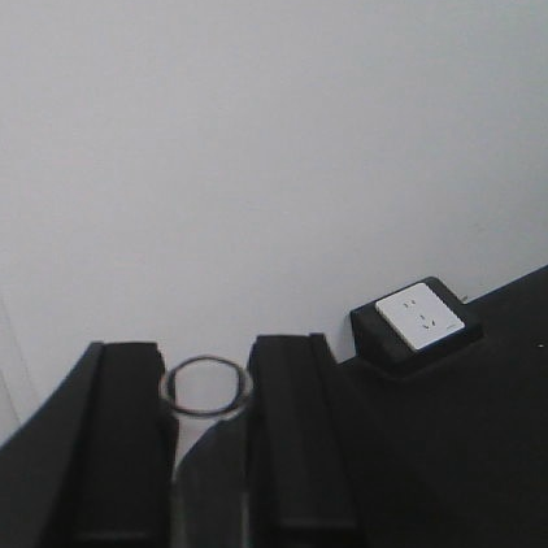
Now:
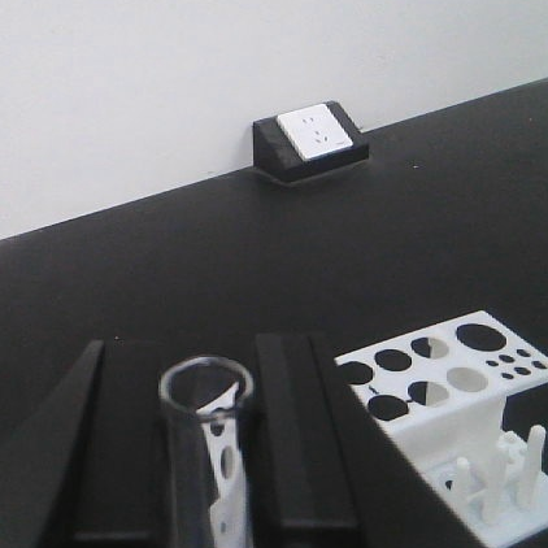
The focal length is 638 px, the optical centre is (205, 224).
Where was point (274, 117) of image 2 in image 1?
[372, 304]
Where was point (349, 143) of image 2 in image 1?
[461, 325]
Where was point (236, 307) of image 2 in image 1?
out of view
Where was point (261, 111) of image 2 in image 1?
[357, 298]
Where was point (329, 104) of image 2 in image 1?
[428, 282]
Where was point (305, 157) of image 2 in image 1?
[415, 348]
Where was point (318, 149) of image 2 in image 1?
[427, 337]
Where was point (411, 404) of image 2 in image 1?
out of view
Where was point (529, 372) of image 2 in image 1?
out of view
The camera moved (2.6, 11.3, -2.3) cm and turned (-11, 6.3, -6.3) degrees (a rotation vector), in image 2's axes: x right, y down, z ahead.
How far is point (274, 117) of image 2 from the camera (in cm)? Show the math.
In image 1: (372, 304)
Lens distortion: small
Without the rotation = (372, 304) rotated by (11, -6.3, 6.3) degrees = (295, 194)
Disparity in y = 194 - 117 = 77 px
Pixels from centre = 194 - 224 = -30 px
Depth = (focal length × move down - pixels from centre × move ahead) / disparity = (638 × 11.3 - (-30) × (-2.3)) / 77 = (7209.4 - 69) / 77 = 7140.4 / 77 = 92.7 cm
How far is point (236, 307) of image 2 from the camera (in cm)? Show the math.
In image 1: out of view, so can't triangulate
Depth by eye ≈ 64.6 cm
